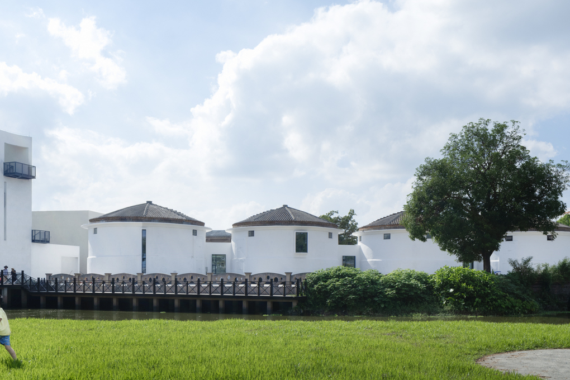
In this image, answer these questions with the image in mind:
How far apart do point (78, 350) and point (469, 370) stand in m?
7.44

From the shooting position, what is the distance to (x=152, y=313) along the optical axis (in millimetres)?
31580

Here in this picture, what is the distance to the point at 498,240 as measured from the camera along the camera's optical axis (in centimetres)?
3404

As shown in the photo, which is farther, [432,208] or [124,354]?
[432,208]

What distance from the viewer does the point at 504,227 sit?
33.1 m

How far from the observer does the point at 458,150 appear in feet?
114

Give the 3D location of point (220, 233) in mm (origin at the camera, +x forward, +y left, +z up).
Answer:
(66107, 7536, -5091)

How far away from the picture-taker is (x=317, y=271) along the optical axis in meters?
32.8

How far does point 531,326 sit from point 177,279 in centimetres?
2435

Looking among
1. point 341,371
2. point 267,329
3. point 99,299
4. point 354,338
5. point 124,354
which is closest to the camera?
point 341,371

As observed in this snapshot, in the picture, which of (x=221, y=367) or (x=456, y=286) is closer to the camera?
(x=221, y=367)

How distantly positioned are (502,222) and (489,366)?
81.4ft

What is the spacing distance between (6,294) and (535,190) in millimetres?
33539

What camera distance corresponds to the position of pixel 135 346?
12121 mm

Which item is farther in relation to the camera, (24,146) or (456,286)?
(24,146)

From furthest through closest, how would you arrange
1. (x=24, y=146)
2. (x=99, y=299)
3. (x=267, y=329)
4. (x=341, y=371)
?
(x=24, y=146), (x=99, y=299), (x=267, y=329), (x=341, y=371)

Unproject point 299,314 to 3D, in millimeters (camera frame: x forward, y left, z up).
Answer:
(30302, -846, -6782)

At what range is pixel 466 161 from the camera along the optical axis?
34.0 m

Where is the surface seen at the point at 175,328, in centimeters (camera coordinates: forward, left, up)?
(1679, 322, -409)

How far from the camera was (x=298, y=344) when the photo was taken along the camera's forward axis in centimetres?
1251

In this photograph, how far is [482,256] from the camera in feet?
120

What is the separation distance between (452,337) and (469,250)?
21.3 m

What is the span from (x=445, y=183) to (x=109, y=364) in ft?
90.5
